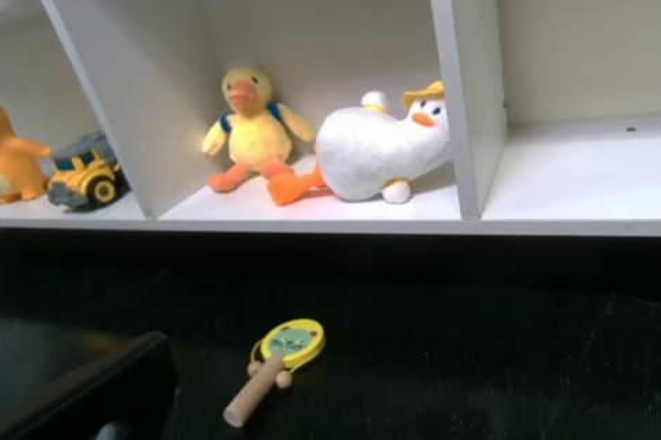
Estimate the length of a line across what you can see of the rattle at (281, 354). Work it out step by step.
Physical span ≈ 9.6 cm
Endpoints: (223, 416), (313, 321)
Apparent span = √((313 - 223)² + (416 - 321)²) = 131 px
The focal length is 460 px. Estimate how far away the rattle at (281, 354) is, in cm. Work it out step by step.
Distance from the camera = focal length · physical span / apparent span = 460 · 9.6 / 131 = 33.7 cm
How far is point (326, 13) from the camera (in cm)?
45.6
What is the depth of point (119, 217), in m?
0.446
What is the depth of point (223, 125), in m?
0.482
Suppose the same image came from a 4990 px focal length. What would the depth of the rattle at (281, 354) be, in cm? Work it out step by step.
Distance from the camera = focal length · physical span / apparent span = 4990 · 9.6 / 131 = 365.7 cm
